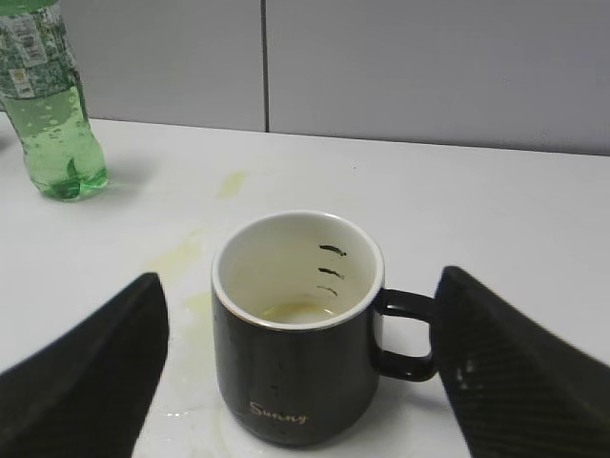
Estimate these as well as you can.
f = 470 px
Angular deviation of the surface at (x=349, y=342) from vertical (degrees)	5
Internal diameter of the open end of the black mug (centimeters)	7.7
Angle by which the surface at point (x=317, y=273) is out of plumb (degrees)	1
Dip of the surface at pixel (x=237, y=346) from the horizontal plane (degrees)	84
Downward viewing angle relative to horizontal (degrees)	40
